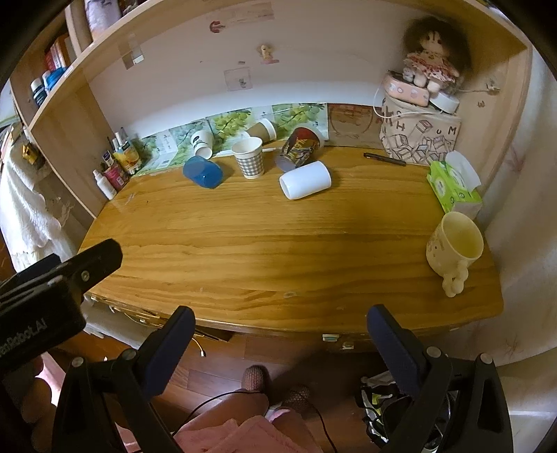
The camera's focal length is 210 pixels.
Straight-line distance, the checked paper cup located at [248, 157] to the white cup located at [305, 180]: 13.6 cm.
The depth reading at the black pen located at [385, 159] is 46.1 cm.
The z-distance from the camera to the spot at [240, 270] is 36.0 cm.
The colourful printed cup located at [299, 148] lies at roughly 43.8 cm from the camera.
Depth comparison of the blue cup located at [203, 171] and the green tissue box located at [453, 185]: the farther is the blue cup.
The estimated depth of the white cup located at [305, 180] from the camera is 39.5 cm.
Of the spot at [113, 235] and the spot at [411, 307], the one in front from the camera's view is the spot at [411, 307].
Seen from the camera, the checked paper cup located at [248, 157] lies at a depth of 42.6 cm.
